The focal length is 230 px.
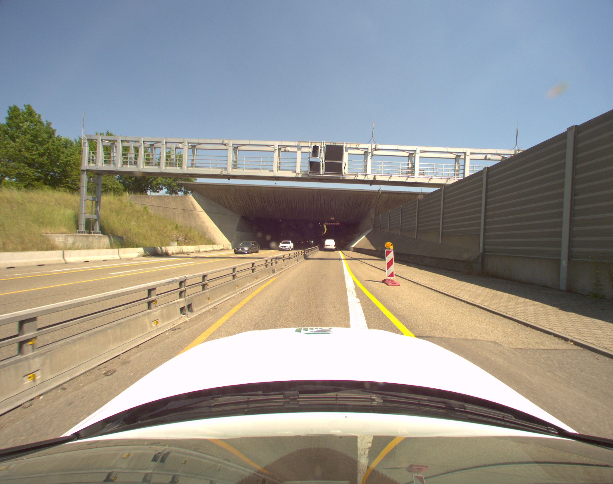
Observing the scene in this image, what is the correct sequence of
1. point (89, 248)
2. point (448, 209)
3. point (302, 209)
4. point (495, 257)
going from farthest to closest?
point (302, 209), point (89, 248), point (448, 209), point (495, 257)

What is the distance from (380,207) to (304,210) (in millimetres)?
12477

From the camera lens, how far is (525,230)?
9193 millimetres

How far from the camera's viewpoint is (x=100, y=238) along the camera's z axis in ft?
63.0

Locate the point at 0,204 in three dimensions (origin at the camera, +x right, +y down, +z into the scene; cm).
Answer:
(-2271, -260, 1676)

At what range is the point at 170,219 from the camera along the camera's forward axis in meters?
32.5

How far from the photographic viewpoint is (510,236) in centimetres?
992

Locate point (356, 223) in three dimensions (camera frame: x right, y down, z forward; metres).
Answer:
(8.15, -3.08, 41.41)

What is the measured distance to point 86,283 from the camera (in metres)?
8.23

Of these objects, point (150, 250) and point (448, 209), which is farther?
point (150, 250)

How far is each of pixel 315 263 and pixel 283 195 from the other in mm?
22066

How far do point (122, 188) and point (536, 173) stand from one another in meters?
40.0

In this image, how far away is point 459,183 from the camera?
551 inches

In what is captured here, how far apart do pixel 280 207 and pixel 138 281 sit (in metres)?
30.7

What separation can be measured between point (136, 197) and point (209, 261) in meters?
21.3

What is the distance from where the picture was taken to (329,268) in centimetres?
1355

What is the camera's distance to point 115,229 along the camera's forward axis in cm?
2211

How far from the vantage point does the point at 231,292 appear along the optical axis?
6445 millimetres

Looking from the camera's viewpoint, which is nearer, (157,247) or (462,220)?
(462,220)

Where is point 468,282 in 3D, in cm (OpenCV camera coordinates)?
(636, 165, 922)

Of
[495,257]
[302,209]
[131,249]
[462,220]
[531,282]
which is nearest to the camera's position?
[531,282]

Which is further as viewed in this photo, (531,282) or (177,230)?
(177,230)

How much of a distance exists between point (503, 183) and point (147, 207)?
122 feet
